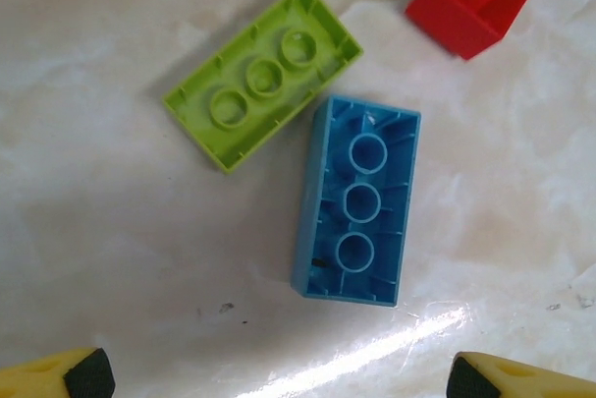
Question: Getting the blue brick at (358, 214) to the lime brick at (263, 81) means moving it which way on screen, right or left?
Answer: left

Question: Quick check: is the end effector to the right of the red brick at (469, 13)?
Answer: nope

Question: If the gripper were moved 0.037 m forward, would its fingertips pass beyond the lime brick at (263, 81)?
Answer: nope

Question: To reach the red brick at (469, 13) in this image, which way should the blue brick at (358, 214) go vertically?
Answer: up

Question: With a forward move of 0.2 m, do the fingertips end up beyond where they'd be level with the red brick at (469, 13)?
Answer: yep

